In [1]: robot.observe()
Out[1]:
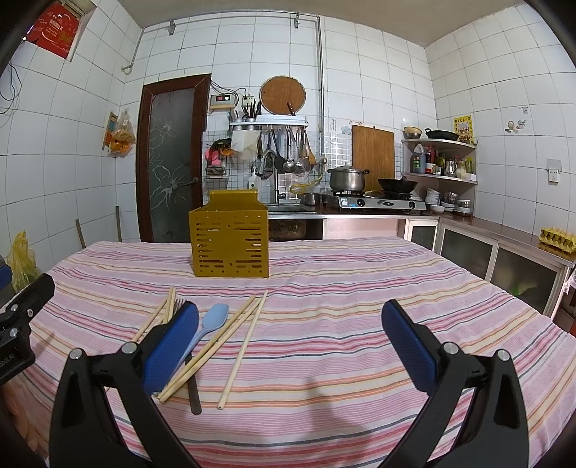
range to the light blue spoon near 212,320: 0.9ft
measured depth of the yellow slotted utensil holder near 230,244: 1.3ft
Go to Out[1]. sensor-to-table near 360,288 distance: 1.2ft
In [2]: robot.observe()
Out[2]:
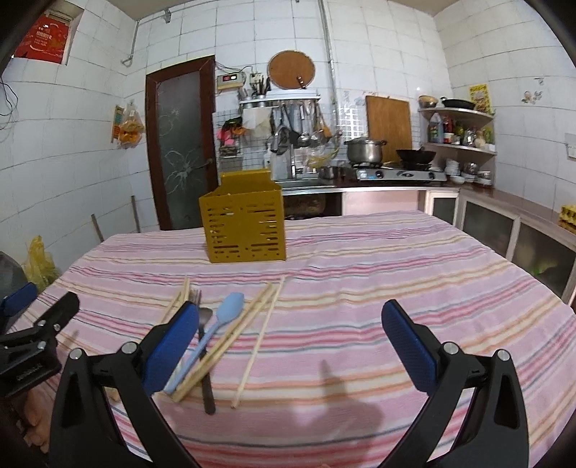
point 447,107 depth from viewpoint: 4.1ft
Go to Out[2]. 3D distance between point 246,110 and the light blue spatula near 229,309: 4.8ft
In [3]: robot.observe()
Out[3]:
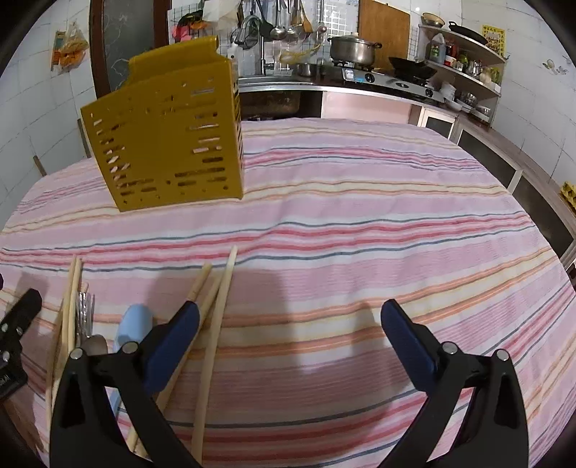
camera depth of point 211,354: 0.4ft
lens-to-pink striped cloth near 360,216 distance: 0.6ft
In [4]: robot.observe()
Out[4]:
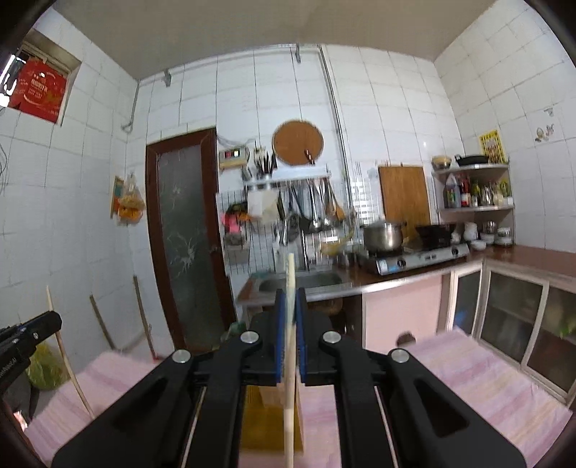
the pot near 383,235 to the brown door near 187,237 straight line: 4.5ft
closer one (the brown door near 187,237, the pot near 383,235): The pot
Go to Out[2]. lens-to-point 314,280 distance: 1.1ft
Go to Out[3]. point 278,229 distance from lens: 0.6ft
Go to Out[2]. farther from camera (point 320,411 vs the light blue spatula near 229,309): The light blue spatula near 229,309
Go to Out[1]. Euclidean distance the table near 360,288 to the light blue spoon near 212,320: 0.8ft
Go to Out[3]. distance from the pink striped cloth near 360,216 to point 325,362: 0.4ft
